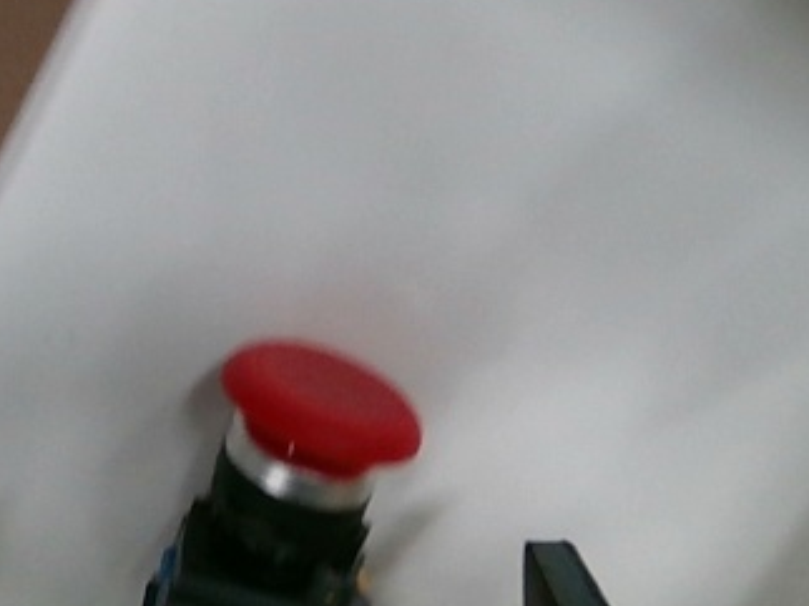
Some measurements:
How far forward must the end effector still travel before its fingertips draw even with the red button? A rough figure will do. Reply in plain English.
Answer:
Approximately 22 mm.
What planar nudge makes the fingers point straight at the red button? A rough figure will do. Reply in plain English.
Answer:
Move the gripper 14 mm to the right and 18 mm up.
